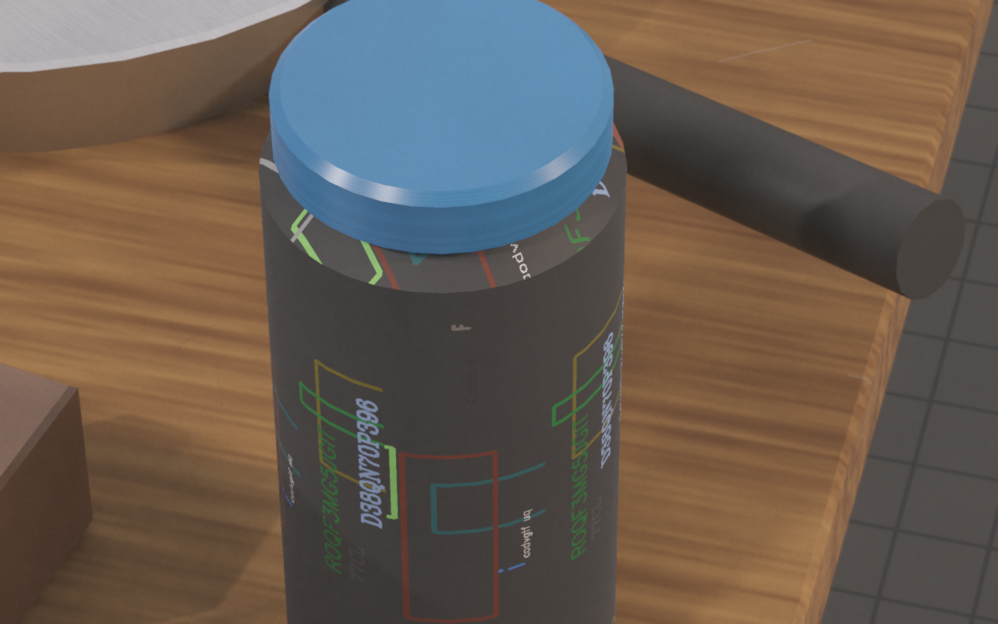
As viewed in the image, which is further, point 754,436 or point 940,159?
point 940,159

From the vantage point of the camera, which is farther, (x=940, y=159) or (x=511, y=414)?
(x=940, y=159)

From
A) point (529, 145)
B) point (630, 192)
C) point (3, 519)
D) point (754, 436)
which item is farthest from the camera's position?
point (630, 192)

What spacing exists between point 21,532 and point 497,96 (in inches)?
6.32

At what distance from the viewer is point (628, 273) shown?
0.88m

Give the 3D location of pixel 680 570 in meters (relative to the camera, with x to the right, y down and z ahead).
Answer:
(0.038, 0.054, 0.809)

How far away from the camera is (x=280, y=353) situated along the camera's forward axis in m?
0.72

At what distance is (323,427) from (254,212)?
18.0cm

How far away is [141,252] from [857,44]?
18.3 cm

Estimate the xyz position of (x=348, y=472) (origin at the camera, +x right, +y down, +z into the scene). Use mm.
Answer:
(-28, 30, 721)

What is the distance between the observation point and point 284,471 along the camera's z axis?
743 mm

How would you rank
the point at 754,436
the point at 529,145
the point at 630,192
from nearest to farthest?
the point at 529,145, the point at 754,436, the point at 630,192

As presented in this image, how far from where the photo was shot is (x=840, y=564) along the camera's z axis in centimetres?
176.4

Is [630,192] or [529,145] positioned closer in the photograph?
[529,145]

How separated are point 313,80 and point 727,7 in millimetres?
268

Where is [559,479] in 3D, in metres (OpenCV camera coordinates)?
(0.011, 0.031, 0.725)

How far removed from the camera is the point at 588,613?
0.76 m

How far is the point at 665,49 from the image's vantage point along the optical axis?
3.055 feet

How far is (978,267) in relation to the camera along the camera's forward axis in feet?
6.25

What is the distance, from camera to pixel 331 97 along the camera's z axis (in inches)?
27.11

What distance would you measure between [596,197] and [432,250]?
0.114 ft

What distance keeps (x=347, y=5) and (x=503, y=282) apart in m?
0.06

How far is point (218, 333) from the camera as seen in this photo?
86.1cm
